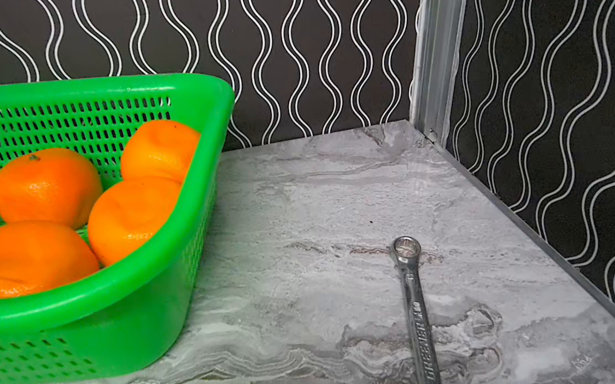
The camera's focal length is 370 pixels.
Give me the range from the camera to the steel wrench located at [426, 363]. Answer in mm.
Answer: The steel wrench located at [426, 363] sits about 217 millimetres away.
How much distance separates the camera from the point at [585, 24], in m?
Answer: Looks like 0.296 metres.
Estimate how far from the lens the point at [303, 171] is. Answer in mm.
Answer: 402 millimetres, roughly.
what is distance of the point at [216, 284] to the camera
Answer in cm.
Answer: About 28.0 centimetres.
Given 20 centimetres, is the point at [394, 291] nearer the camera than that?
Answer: No.
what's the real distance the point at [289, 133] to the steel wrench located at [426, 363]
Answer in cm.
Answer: Approximately 35.4 centimetres.
